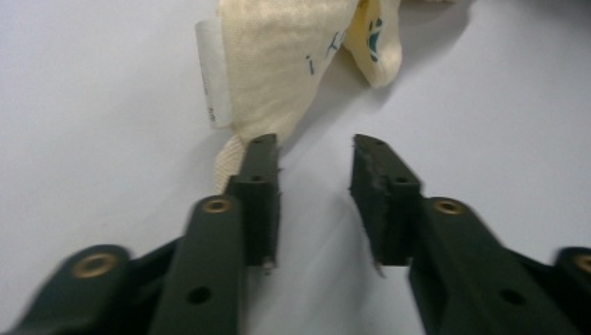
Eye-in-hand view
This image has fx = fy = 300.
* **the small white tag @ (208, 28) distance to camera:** 3in
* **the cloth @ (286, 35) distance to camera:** 3in
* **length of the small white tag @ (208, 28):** 1in
